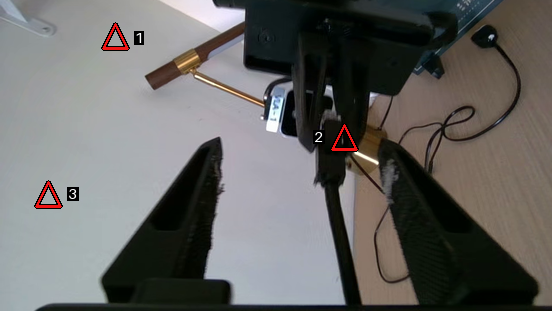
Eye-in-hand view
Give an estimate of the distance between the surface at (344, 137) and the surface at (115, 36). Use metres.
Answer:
0.677
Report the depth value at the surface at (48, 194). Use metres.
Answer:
0.421
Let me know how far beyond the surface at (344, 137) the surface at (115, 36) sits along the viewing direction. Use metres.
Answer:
0.477
